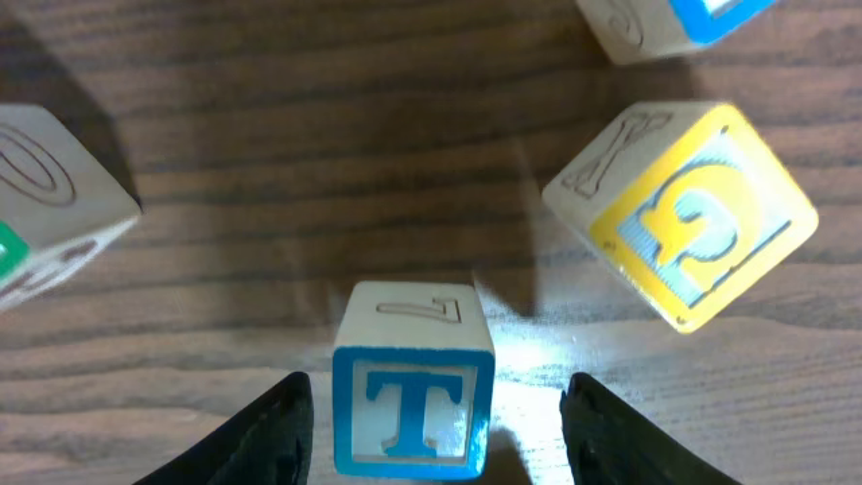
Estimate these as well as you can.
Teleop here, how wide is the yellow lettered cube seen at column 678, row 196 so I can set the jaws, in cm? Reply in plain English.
The estimated width of the yellow lettered cube seen at column 678, row 196 is 4.0 cm.

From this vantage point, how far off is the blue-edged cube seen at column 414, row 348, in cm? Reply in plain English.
Looking through the camera, the blue-edged cube seen at column 414, row 348 is about 7.8 cm away.

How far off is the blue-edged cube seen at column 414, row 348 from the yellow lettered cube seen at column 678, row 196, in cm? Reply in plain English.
The Euclidean distance from the yellow lettered cube seen at column 678, row 196 to the blue-edged cube seen at column 414, row 348 measures 5.2 cm.

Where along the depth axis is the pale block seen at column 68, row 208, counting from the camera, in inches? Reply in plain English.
In this image, the depth of the pale block seen at column 68, row 208 is roughly 3.2 in.

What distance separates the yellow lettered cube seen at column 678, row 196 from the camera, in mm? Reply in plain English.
Looking through the camera, the yellow lettered cube seen at column 678, row 196 is about 72 mm away.

